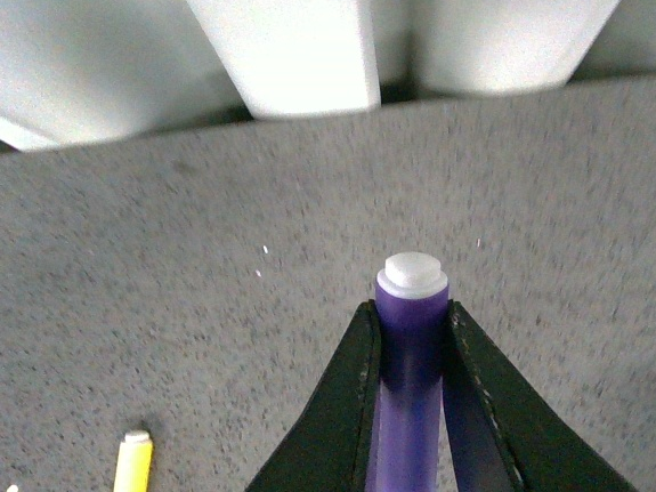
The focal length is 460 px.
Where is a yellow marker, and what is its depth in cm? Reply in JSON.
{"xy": [135, 449], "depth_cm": 24.0}
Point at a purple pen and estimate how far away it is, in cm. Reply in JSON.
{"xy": [412, 287], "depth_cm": 9.0}
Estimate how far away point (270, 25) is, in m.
0.23
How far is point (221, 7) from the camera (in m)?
0.22
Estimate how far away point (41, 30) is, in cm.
21.7
